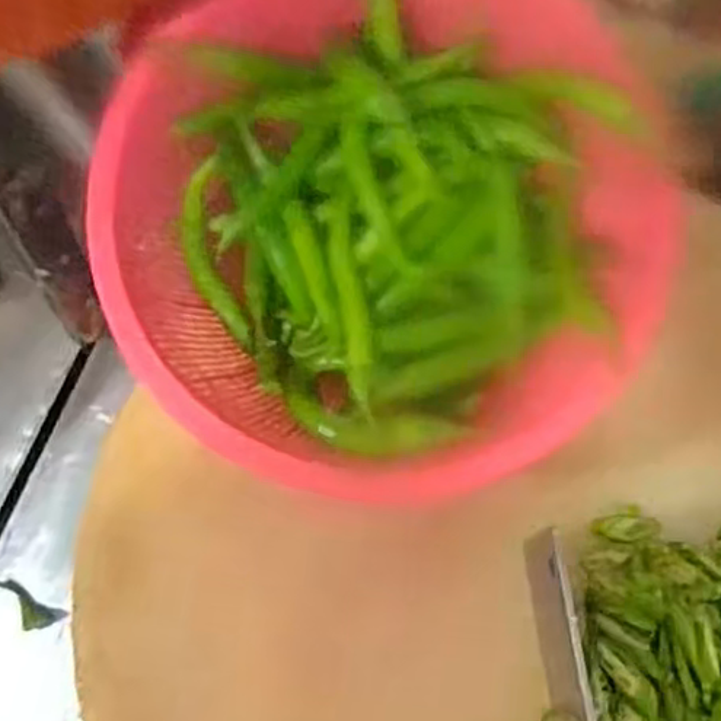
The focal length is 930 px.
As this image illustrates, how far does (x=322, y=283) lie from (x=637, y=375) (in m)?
0.173

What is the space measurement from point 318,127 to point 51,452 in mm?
259

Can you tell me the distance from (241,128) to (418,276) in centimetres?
11.8

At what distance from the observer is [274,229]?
1.582 ft

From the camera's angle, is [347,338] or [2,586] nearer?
[347,338]

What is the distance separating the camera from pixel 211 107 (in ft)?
1.582

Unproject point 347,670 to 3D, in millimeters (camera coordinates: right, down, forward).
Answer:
(-6, 158, 478)

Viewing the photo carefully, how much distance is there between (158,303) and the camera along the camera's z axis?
0.481 m

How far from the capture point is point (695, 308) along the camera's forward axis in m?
0.482

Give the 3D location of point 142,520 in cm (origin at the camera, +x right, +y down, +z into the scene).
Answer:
(-11.5, 8.5, 51.2)

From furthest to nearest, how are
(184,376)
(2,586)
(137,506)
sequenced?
1. (2,586)
2. (137,506)
3. (184,376)

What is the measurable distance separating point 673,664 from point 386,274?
239 mm

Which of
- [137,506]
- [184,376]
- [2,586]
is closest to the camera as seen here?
[184,376]

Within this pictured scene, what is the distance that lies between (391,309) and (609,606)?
0.613 ft

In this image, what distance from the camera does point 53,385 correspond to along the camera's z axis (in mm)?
602

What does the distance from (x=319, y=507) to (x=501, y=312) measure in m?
0.140

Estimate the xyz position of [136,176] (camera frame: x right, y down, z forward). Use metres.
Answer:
(-0.108, -0.089, 0.469)

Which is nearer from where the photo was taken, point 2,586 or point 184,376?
point 184,376

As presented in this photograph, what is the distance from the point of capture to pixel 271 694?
48.4cm

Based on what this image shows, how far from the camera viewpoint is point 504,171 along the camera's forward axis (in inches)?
18.83

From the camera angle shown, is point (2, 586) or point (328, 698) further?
point (2, 586)

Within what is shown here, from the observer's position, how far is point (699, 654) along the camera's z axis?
0.437 m

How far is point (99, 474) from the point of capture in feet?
1.703
